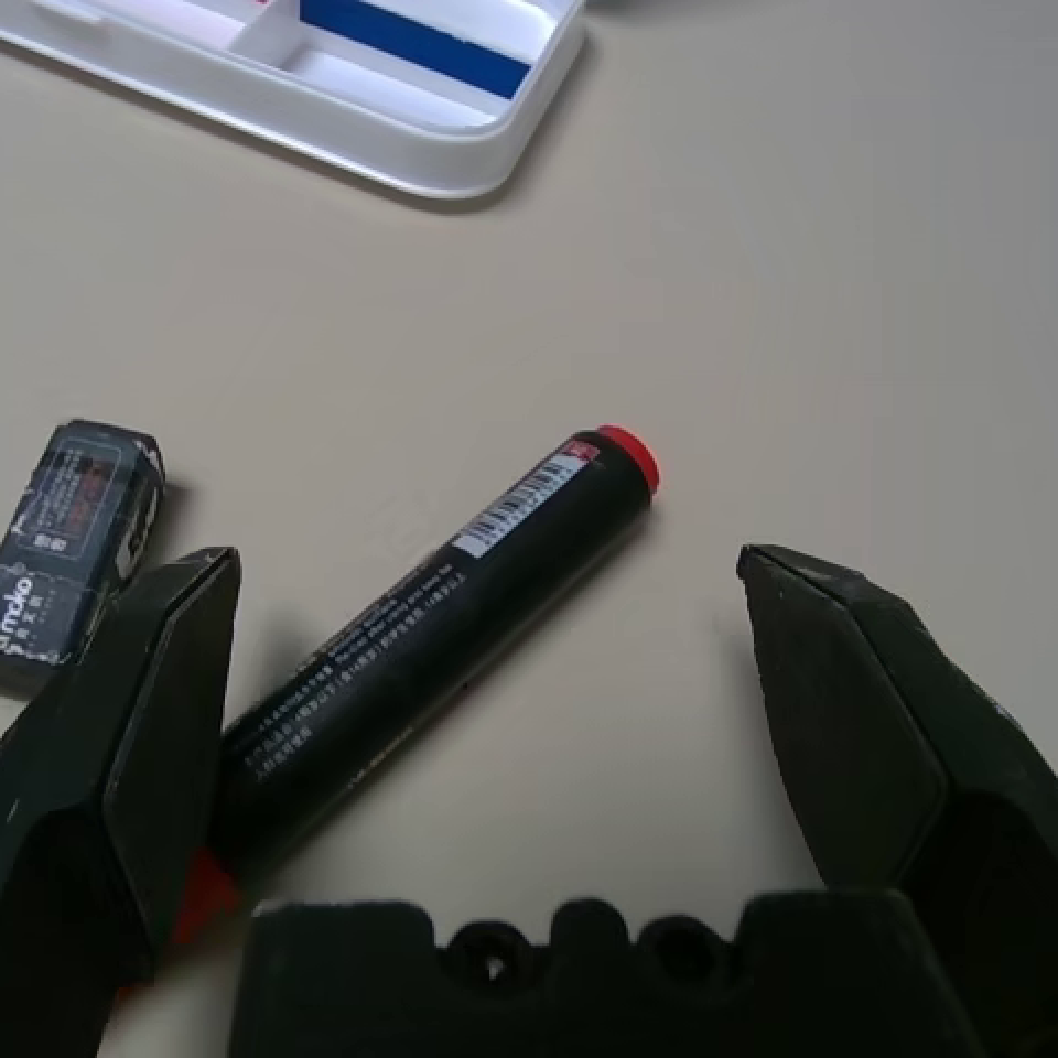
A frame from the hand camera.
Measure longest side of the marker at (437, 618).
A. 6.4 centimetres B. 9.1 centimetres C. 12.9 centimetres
B
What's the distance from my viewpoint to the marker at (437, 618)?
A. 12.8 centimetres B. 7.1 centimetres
A
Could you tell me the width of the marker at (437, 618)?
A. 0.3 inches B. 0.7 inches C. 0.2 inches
B
